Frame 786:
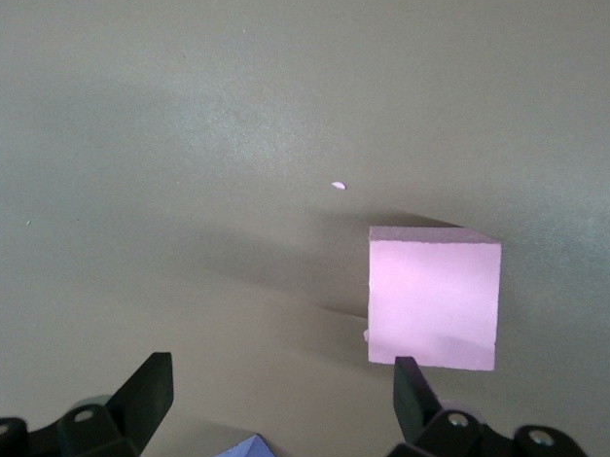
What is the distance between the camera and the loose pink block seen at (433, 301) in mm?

The loose pink block seen at (433, 301) appears at a camera distance of 177 mm.

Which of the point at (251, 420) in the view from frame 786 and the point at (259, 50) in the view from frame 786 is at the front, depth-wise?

Weighing the point at (251, 420) in the view from frame 786 against the point at (259, 50) in the view from frame 786 for camera distance, the nearer is the point at (259, 50) in the view from frame 786.

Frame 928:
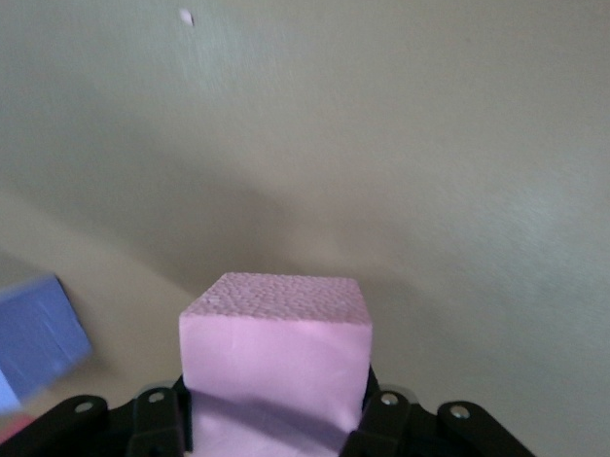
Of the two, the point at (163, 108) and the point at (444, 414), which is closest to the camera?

The point at (163, 108) and the point at (444, 414) differ in depth, and the closer of them is the point at (444, 414).

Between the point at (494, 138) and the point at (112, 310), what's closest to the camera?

Out of the point at (494, 138) and the point at (112, 310), closest to the camera is the point at (494, 138).

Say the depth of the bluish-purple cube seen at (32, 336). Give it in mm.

In this image, the depth of the bluish-purple cube seen at (32, 336) is roughly 227 mm.

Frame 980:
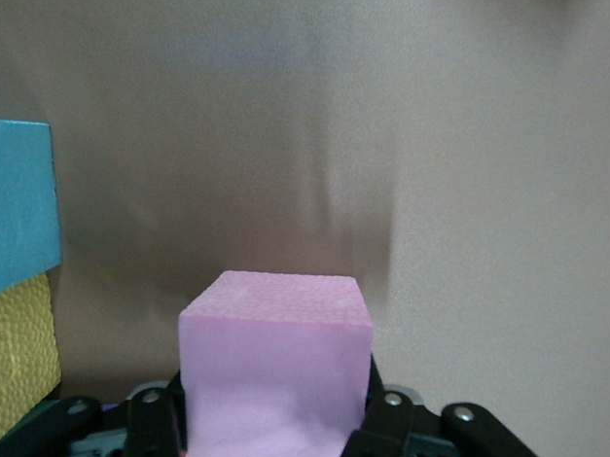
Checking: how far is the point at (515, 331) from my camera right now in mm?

From the lens, the point at (515, 331) is about 176 mm away.

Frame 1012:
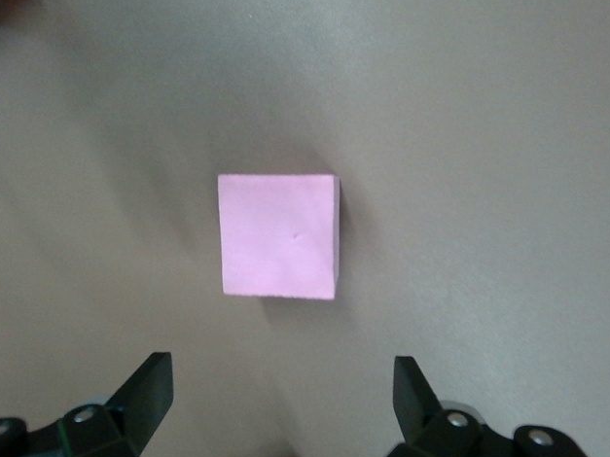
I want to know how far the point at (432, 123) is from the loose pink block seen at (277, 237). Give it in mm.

The vector from the point at (432, 123) to the loose pink block seen at (277, 237) has a length of 122 mm.

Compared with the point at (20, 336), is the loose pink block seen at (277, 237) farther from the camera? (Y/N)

N

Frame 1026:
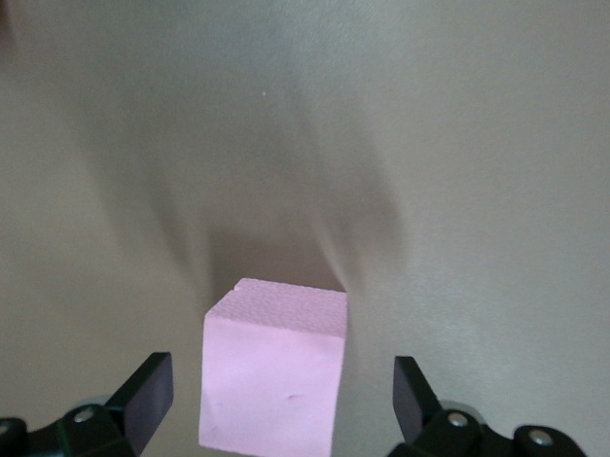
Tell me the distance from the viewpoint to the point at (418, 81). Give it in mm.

The point at (418, 81) is at a depth of 188 mm.

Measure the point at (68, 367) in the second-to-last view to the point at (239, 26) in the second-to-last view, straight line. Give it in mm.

Measured point to point, the point at (68, 367) in the second-to-last view and the point at (239, 26) in the second-to-last view are 277 mm apart.

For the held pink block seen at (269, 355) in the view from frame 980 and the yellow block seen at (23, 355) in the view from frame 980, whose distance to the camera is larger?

Of the held pink block seen at (269, 355) in the view from frame 980 and the yellow block seen at (23, 355) in the view from frame 980, the more distant from the viewpoint is the yellow block.

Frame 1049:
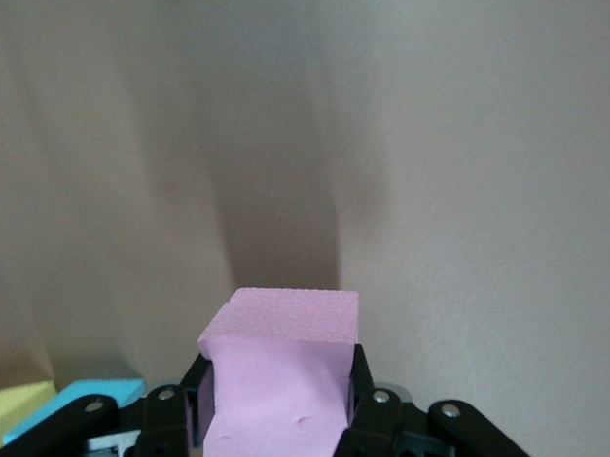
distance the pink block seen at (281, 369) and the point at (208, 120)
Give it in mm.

The actual distance between the pink block seen at (281, 369) and the point at (208, 120) is close to 161 mm.

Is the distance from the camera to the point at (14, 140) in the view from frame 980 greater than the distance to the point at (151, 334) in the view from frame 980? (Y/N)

N

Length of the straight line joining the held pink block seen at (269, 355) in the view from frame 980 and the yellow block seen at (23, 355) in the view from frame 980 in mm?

The actual distance between the held pink block seen at (269, 355) in the view from frame 980 and the yellow block seen at (23, 355) in the view from frame 980 is close to 118 mm.

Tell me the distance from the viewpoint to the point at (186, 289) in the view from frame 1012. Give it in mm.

As far as I can tell, the point at (186, 289) in the view from frame 1012 is 266 mm from the camera.

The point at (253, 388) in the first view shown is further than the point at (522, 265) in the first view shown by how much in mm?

With the point at (522, 265) in the first view shown set to zero depth, the point at (253, 388) in the first view shown sits at 43 mm.

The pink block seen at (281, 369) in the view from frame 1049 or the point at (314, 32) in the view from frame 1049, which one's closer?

In the depth comparison of the point at (314, 32) in the view from frame 1049 and the pink block seen at (281, 369) in the view from frame 1049, the closer one is the pink block seen at (281, 369) in the view from frame 1049.

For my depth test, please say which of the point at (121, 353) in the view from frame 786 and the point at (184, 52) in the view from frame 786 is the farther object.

Of the point at (121, 353) in the view from frame 786 and the point at (184, 52) in the view from frame 786, the more distant from the viewpoint is the point at (121, 353) in the view from frame 786.

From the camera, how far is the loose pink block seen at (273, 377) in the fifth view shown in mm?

The loose pink block seen at (273, 377) in the fifth view shown sits 155 mm from the camera.

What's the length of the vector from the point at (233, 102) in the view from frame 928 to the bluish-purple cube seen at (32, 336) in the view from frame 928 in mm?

Measured point to point, the point at (233, 102) in the view from frame 928 and the bluish-purple cube seen at (32, 336) in the view from frame 928 are 186 mm apart.

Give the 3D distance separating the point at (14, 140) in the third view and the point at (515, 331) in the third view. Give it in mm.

Measured in 3D, the distance from the point at (14, 140) in the third view to the point at (515, 331) in the third view is 225 mm.

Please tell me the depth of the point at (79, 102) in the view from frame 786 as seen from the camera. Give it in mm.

The point at (79, 102) in the view from frame 786 sits 262 mm from the camera.

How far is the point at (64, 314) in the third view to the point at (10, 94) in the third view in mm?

The 3D distance between the point at (64, 314) in the third view and the point at (10, 94) in the third view comes to 97 mm.

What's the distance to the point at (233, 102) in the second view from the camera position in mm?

Looking through the camera, the point at (233, 102) in the second view is about 219 mm away.

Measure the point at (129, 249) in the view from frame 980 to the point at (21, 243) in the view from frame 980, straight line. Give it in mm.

Measured point to point, the point at (129, 249) in the view from frame 980 and the point at (21, 243) in the view from frame 980 are 39 mm apart.

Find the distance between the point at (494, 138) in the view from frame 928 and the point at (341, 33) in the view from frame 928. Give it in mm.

The point at (494, 138) in the view from frame 928 and the point at (341, 33) in the view from frame 928 are 104 mm apart.

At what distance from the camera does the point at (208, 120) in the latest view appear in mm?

The camera is separated from the point at (208, 120) in the latest view by 231 mm.

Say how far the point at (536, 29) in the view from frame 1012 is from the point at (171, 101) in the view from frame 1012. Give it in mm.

The distance from the point at (536, 29) in the view from frame 1012 to the point at (171, 101) in the view from frame 1012 is 227 mm.

